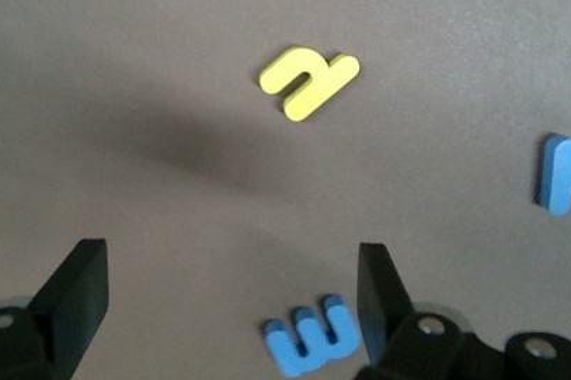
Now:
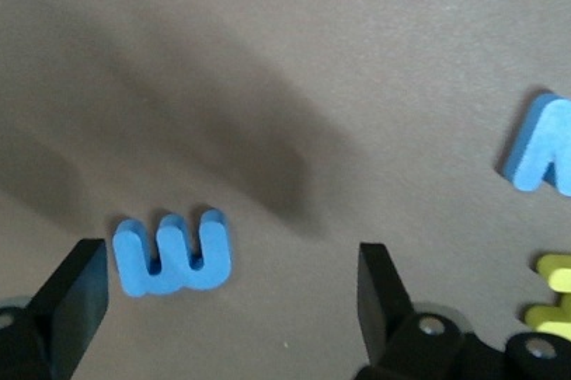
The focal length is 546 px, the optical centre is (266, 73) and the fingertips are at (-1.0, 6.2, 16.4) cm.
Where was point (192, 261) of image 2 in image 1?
[329, 338]
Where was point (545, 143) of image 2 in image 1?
[564, 175]
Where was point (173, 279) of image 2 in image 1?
[319, 356]
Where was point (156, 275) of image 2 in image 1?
[305, 356]
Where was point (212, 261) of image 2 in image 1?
[343, 334]
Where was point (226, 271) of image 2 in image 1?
[356, 339]
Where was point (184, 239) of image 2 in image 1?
[318, 323]
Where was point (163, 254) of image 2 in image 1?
[305, 339]
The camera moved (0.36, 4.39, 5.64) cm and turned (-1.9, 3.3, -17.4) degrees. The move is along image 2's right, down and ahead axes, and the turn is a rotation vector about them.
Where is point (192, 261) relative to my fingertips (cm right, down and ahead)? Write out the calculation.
In image 1: (329, 338)
Lens distortion: small
Without the rotation = (329, 338) rotated by (1.9, -3.3, 17.4) degrees = (219, 318)
Disparity in y = 318 - 261 = 57 px
Pixels from centre = 318 - 73 = 245 px
Depth = (focal length · move down - pixels from centre · move ahead) / disparity = (546 · 4.39 - 245 · 5.64) / 57 = (2396.94 - 1381.8) / 57 = 1015.14 / 57 = 17.8 cm
Right of the camera = (x - centre x) · depth / focal length = (192 - 266) · 17.8 / 546 = -2.4 cm
Down from the camera = (y - centre y) · depth / focal length = (261 - 73) · 17.8 / 546 = 6.1 cm
Offset = (right, down, depth) - fingertips = (-2.4, 6.1, 17.8) - (-1.0, 6.2, 16.4) = (-1.4, -0.1, 1.4) cm
Between the fingers? maybe
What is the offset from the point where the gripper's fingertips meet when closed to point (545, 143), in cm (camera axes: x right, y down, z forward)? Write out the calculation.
In image 1: (564, 175)
Lens distortion: small
Without the rotation = (564, 175) rotated by (1.9, -3.3, 17.4) degrees = (483, 231)
Disparity in y = 231 - 143 = 88 px
Pixels from centre = 231 - 73 = 158 px
Depth = (focal length · move down - pixels from centre · move ahead) / disparity = (546 · 4.39 - 158 · 5.64) / 88 = (2396.94 - 891.12) / 88 = 1505.82 / 88 = 17.1 cm
Right of the camera = (x - centre x) · depth / focal length = (545 - 266) · 17.1 / 546 = 8.7 cm
Down from the camera = (y - centre y) · depth / focal length = (143 - 73) · 17.1 / 546 = 2.2 cm
Offset = (right, down, depth) - fingertips = (8.7, 2.2, 17.1) - (-1.0, 6.2, 16.4) = (9.7, -4.0, 0.7) cm
Between the fingers? no
